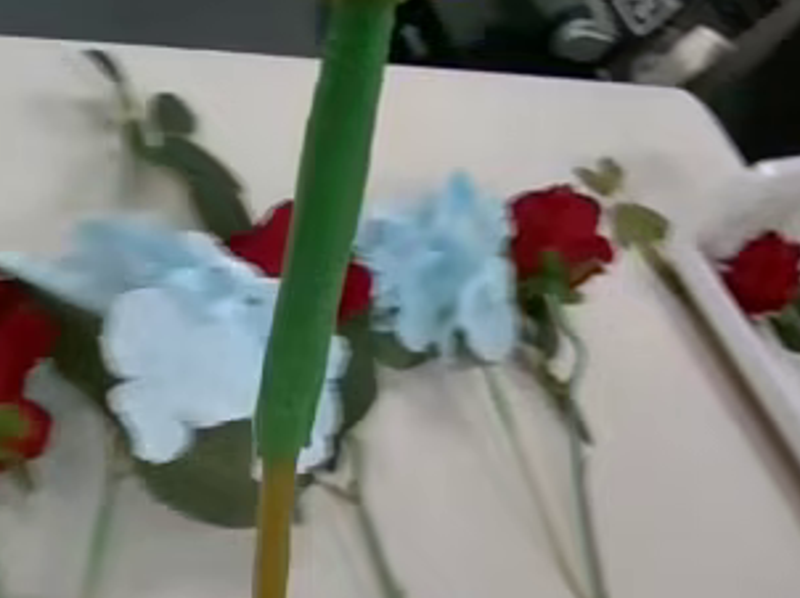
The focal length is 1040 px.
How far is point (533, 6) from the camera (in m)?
2.46
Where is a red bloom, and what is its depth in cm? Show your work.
Pixel: (769, 271)
Edges: (744, 245), (793, 300)
Size in pixels = √((793 − 744)² + (300 − 245)²) = 74 px
Real size ≈ 6.5 cm
Depth = focal length × real size / size in pixels = 1040 × 6.5 / 74 = 91.4 cm
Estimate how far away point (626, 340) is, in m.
0.83
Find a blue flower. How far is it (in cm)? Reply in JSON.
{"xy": [446, 271], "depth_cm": 56.6}
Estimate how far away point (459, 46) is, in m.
2.34
